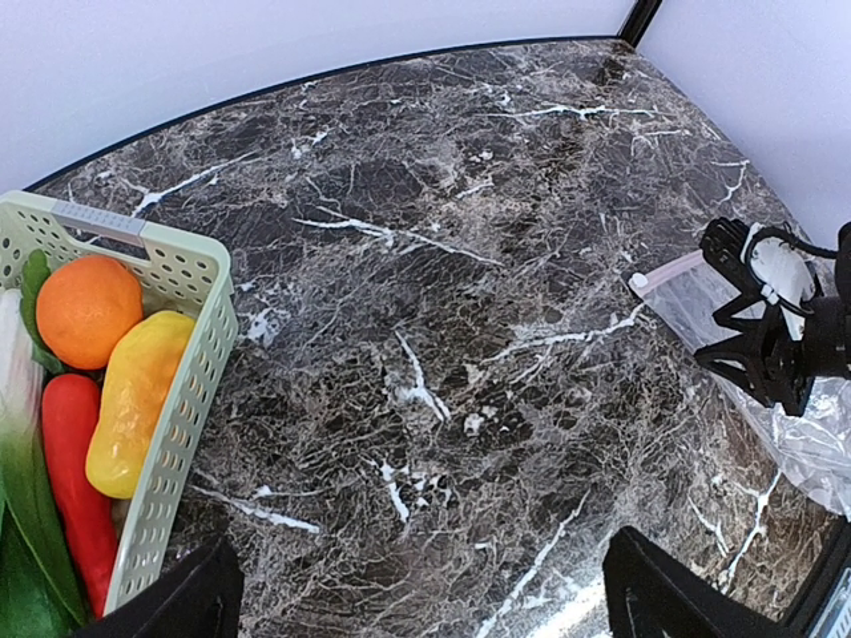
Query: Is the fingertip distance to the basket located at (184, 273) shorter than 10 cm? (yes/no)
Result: no
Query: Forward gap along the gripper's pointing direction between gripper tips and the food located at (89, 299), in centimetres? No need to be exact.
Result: roughly 14 cm
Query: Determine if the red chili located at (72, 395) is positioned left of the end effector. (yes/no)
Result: yes
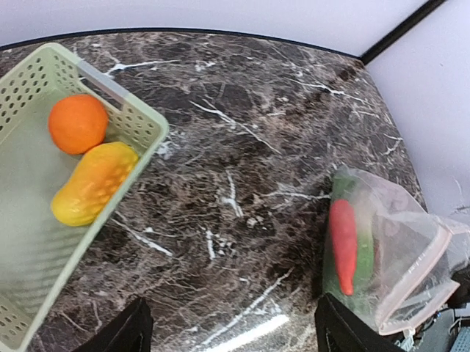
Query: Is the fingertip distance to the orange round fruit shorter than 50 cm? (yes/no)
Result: yes
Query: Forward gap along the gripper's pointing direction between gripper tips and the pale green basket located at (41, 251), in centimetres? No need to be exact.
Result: roughly 11 cm
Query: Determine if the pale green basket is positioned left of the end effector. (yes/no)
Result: yes
